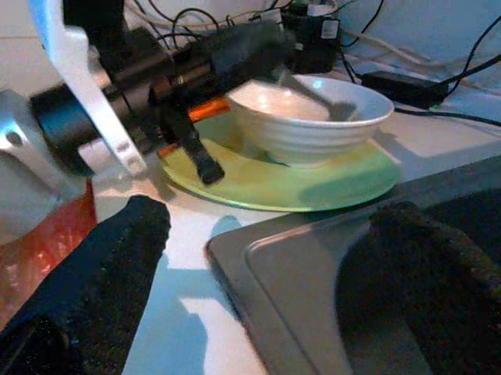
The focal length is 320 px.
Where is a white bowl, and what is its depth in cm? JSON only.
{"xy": [296, 140], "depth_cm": 25.7}
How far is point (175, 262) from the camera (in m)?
0.22
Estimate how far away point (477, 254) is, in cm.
6.9
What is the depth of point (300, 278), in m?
0.21
